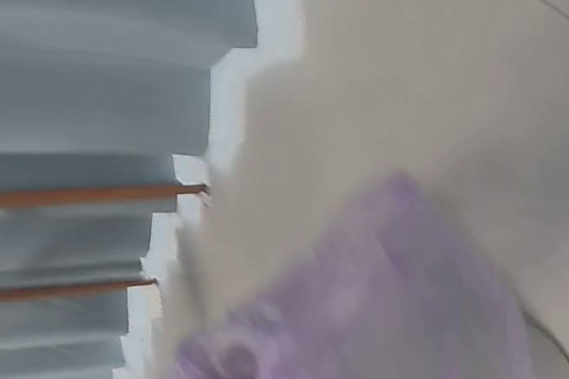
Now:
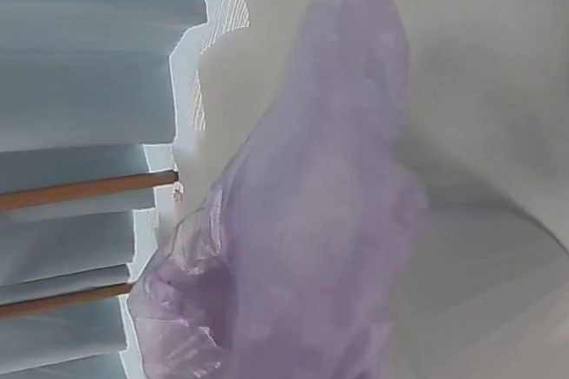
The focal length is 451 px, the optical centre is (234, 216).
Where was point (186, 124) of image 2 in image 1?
[222, 140]
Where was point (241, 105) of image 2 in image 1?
[281, 139]
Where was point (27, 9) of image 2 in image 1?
[75, 17]
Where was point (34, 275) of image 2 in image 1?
[51, 263]
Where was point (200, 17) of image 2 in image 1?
[252, 41]
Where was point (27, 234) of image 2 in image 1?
[49, 225]
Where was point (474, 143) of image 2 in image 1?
[511, 246]
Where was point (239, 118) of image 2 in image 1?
[277, 151]
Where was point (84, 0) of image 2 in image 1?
[136, 14]
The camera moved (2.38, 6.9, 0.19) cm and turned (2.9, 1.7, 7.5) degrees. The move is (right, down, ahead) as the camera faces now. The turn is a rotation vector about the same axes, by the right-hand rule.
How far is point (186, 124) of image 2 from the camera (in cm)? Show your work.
In image 1: (222, 140)
Lens distortion: small
With the camera's turn undone = (222, 140) rotated by (-2.9, -1.7, -7.5) degrees = (200, 166)
Disparity in y = 166 - 124 = 42 px
Pixels from centre = 166 - 216 = -50 px
Depth = (focal length * move down - pixels from centre * move ahead) / disparity = (451 * 6.9 - (-50) * 0.19) / 42 = (3111.9 - (-9.5)) / 42 = 3121.4 / 42 = 74.3 cm
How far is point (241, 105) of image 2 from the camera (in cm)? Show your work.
In image 1: (281, 139)
Lens distortion: small
With the camera's turn undone = (281, 139) rotated by (-2.9, -1.7, -7.5) degrees = (258, 158)
Disparity in y = 158 - 105 = 53 px
Pixels from centre = 158 - 216 = -58 px
Depth = (focal length * move down - pixels from centre * move ahead) / disparity = (451 * 6.9 - (-58) * 0.19) / 53 = (3111.9 - (-11.02)) / 53 = 3122.92 / 53 = 58.9 cm
